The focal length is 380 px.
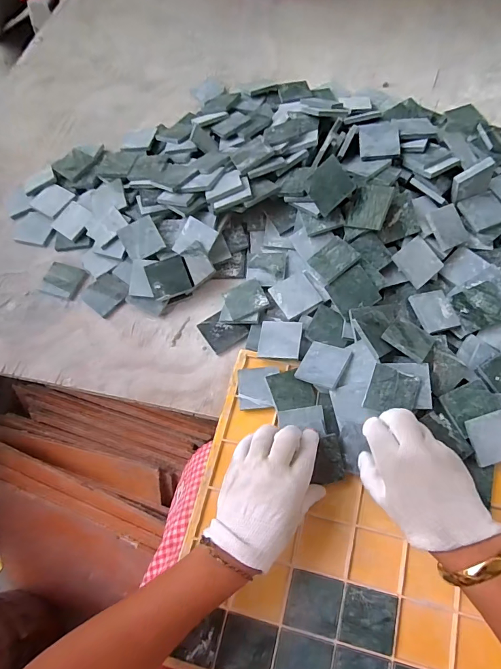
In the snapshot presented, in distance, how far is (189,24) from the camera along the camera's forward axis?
759 millimetres

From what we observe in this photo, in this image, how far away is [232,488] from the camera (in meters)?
0.328

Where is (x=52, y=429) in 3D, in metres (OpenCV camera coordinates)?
(-0.328, 0.162, 0.630)

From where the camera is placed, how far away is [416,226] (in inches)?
17.91

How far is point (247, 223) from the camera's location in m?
0.538

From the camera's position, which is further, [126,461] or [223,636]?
[126,461]

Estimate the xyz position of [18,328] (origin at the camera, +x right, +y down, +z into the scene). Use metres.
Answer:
(-0.296, -0.003, 0.507)

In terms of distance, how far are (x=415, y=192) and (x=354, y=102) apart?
222 mm

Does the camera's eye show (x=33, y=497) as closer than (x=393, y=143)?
No

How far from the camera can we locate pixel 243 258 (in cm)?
52.2

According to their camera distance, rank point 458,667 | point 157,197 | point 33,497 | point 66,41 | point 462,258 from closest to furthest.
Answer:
point 458,667
point 462,258
point 157,197
point 33,497
point 66,41

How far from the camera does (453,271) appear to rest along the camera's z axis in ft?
1.505

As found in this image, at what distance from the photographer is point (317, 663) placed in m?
0.304

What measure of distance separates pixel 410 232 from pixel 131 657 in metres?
0.491

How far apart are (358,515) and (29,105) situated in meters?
0.771

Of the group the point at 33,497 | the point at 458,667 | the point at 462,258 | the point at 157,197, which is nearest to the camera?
the point at 458,667

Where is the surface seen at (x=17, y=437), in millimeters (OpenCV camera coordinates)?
(-381, 174, 624)

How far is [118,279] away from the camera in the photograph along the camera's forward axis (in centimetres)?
52.2

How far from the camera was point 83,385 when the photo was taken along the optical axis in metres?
0.470

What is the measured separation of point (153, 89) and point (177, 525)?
2.248ft

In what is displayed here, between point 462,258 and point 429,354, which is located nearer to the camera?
point 429,354

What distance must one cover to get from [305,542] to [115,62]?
802 millimetres

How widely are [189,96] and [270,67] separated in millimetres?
141
